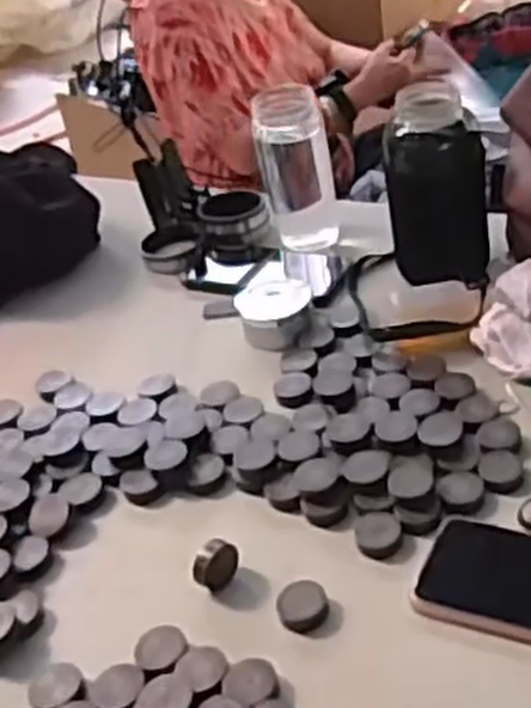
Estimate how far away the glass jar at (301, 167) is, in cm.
94.1
